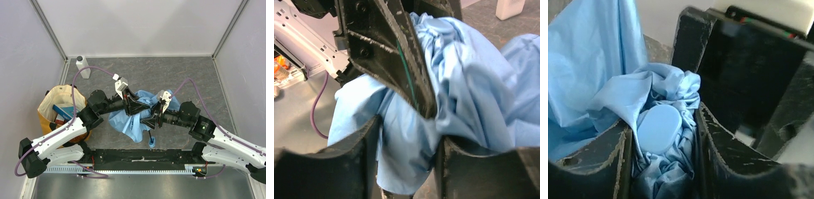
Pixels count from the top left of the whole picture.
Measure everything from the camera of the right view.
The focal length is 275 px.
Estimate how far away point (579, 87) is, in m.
0.200
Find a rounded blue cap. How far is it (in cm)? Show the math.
Location: (659, 125)
Edges: (638, 129), (679, 129)
Span in pixels = 679 - 638 = 41 px
Real span ≈ 1.6 cm
Distance from the camera = focal length × real span / span in pixels = 275 × 1.6 / 41 = 10.7 cm
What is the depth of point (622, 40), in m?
0.206
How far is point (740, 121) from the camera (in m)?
0.183
